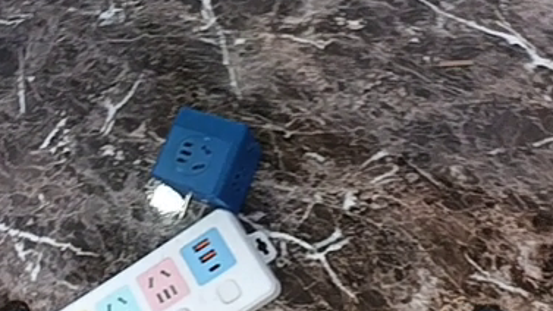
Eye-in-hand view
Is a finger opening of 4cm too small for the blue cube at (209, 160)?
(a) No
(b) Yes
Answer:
(b)
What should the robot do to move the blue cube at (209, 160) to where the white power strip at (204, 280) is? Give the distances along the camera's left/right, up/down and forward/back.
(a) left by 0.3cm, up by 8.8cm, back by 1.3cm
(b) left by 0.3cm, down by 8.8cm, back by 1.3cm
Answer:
(b)
